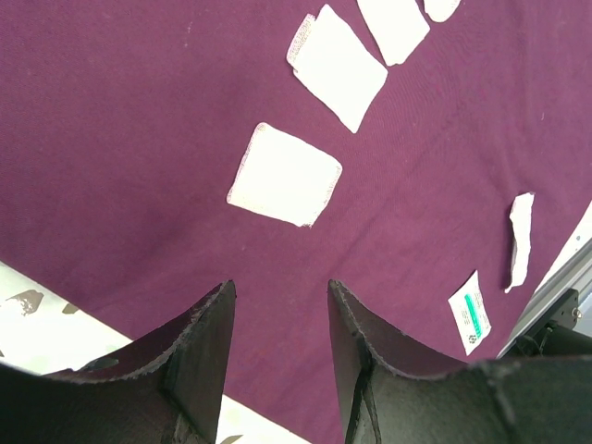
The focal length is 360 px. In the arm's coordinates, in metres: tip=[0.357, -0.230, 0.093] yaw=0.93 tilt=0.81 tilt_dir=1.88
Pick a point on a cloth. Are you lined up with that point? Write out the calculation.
Cloth: pixel (134, 101)
Where the gripper would land if lowered straight down: (218, 242)
Offset right in the image: about -0.040 m
Offset up in the image: about 0.076 m
Image right, in the arm's axes = (cos(yaw), sin(yaw)) = (cos(0.93), sin(0.93)) = (0.598, 0.802)
Image up, in the arm's axes = (-sin(yaw), cos(yaw)) = (-0.802, 0.598)
Move = offset right * image right + offset up * image up = -0.040 * (0.598, 0.802) + 0.076 * (-0.802, 0.598) = (-0.085, 0.013) m
Goal = tip + move = (0.357, -0.230) + (-0.085, 0.013) = (0.272, -0.217) m
Distance to move = sqrt((-0.085)^2 + 0.013^2) = 0.086 m
Lined up (within 0.02 m)? 0.086 >= 0.02, so no
